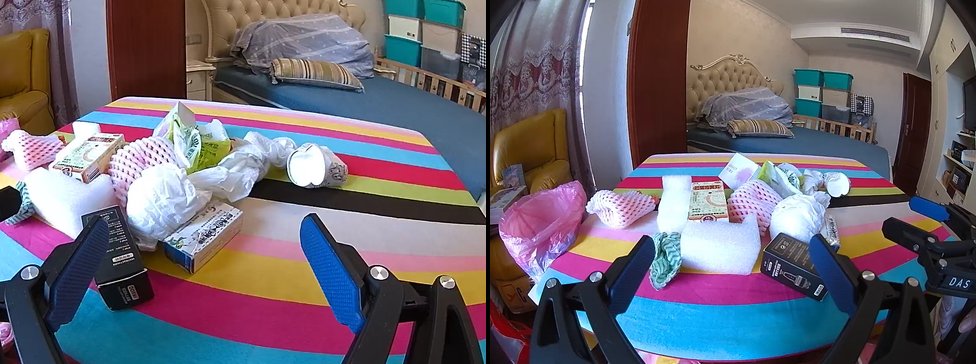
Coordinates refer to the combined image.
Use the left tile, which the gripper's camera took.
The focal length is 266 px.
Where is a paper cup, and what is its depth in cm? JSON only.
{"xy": [315, 166], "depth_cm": 28.2}
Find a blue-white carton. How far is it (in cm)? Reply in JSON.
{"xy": [203, 239], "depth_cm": 21.2}
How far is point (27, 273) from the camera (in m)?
0.07
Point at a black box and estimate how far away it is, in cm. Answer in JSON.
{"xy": [117, 256], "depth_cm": 17.6}
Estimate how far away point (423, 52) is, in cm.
224.8
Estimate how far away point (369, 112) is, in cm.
102.2
